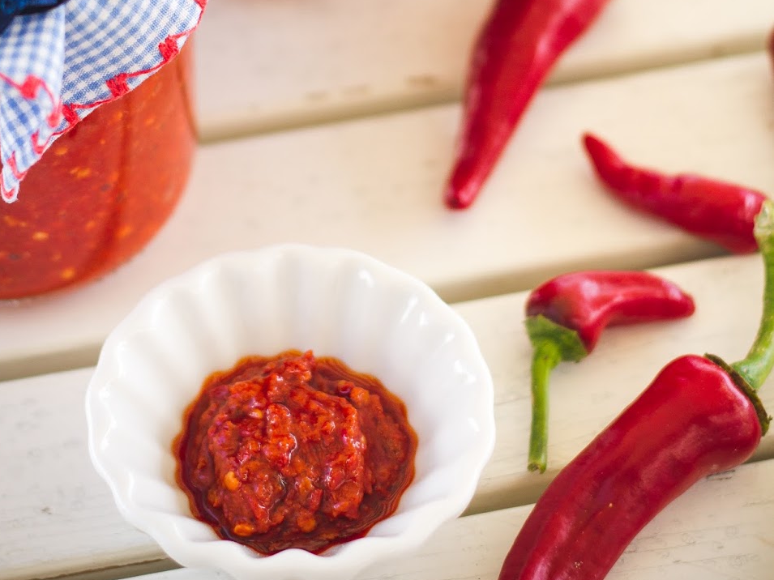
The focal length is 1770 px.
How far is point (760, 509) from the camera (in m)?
0.353
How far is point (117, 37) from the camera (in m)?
0.320
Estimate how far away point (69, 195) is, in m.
0.354
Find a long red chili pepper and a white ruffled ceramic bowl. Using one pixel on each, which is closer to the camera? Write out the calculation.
Long red chili pepper: at (536, 27), depth ≈ 41.1 cm
White ruffled ceramic bowl: at (273, 326), depth ≈ 35.4 cm
Compare the depths: 35.4 < 41.1
Closer to the camera: white ruffled ceramic bowl
